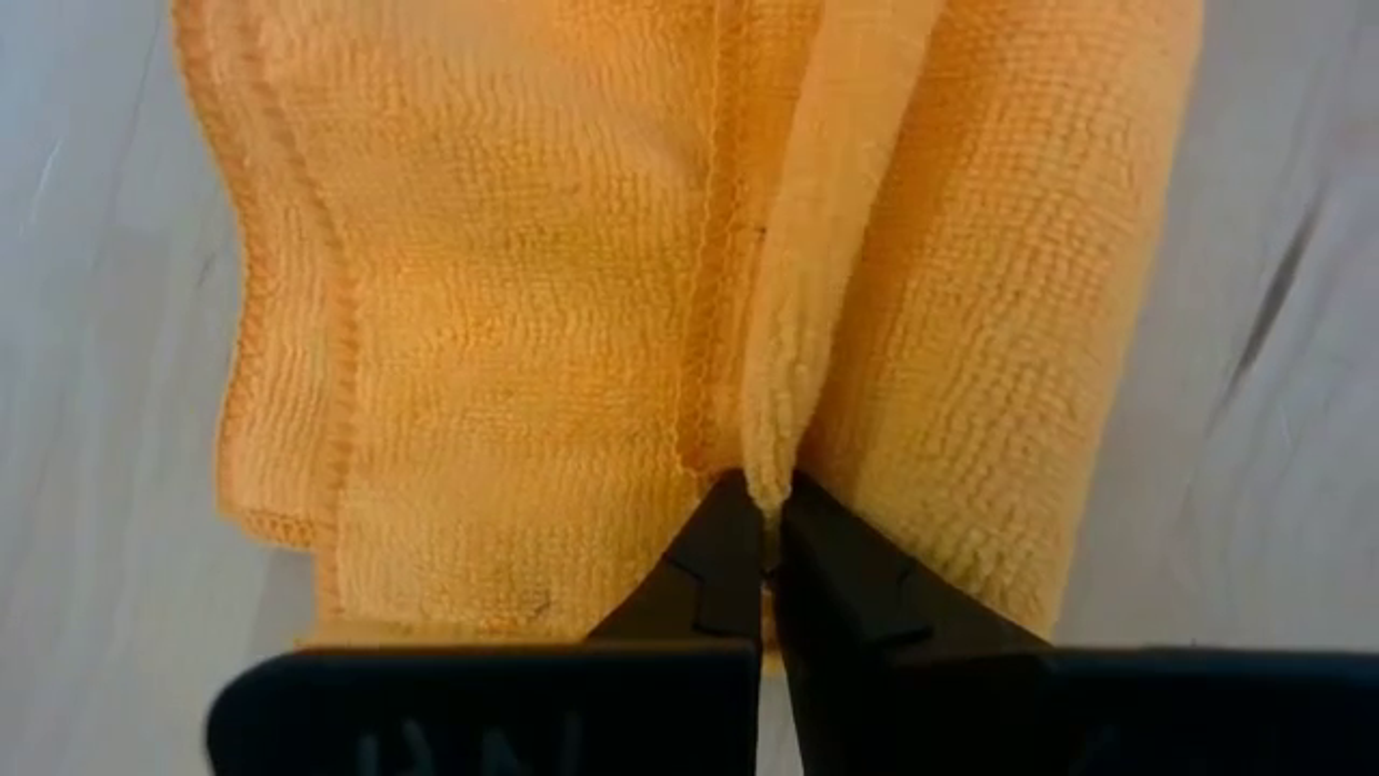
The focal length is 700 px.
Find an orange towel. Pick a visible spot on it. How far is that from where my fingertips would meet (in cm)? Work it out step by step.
Where the fingertips would meet: at (760, 517), depth ≈ 11.0 cm
Orange towel: at (673, 240), depth ≈ 10.3 cm
Forward = object depth - fingertip depth = 10.3 - 11.0 = -0.7 cm
Right of the fingertips ≈ -1.3 cm
Down from the fingertips ≈ -4.2 cm
Distance = √(forward² + right² + down²) = √((-0.7)² + (-1.3)² + (-4.2)²) = 4.5 cm
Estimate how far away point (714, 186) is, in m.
0.101
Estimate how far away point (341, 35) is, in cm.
10.2
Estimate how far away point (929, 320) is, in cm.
9.0
